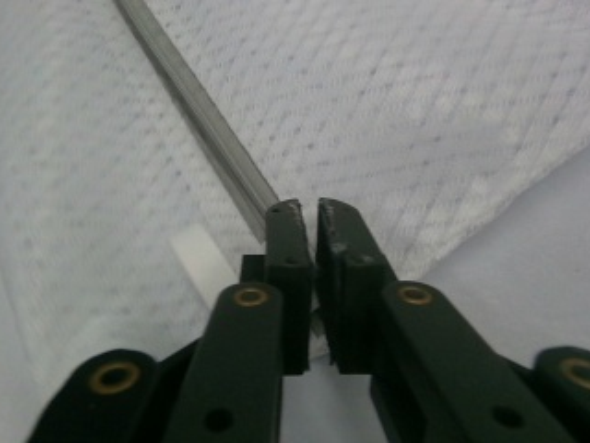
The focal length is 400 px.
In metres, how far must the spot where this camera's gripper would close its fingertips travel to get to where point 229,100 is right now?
0.054

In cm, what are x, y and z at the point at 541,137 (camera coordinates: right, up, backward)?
(7.3, 2.5, -12.1)

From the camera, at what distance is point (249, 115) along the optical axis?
0.405 feet

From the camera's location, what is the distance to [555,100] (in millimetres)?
124

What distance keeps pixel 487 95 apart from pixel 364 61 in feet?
0.132

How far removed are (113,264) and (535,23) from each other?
154mm

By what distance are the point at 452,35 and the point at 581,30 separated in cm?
4.0

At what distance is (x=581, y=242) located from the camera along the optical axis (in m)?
0.111

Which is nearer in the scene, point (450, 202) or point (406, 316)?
point (406, 316)

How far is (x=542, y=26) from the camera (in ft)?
0.444

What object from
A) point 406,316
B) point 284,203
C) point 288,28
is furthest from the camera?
point 288,28

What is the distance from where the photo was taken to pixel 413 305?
0.212 feet

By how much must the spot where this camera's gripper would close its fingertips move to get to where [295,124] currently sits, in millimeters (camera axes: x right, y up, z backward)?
(-6, 35, -7)

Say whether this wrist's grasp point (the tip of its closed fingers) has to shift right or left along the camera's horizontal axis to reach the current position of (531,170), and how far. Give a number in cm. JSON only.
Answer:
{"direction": "right", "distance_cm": 6.3}

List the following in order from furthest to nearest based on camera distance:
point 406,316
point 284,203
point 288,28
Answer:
point 288,28 > point 284,203 > point 406,316

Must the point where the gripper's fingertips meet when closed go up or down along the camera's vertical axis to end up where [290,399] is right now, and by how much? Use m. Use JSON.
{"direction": "down", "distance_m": 0.039}

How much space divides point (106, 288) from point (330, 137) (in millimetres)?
72

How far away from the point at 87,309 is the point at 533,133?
133 millimetres

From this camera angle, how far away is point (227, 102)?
12.7 cm

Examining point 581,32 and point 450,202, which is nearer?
point 450,202

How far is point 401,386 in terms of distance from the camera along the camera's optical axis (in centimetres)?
6.2

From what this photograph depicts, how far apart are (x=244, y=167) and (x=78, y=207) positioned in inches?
1.81

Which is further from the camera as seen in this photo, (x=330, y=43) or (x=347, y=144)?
(x=330, y=43)

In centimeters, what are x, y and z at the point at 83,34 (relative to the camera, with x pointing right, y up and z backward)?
(-8.0, 7.1, -14.9)

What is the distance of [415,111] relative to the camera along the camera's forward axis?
117 mm

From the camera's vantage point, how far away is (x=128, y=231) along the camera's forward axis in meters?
0.104

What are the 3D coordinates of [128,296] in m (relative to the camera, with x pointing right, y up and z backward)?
(-0.041, -0.018, -0.097)
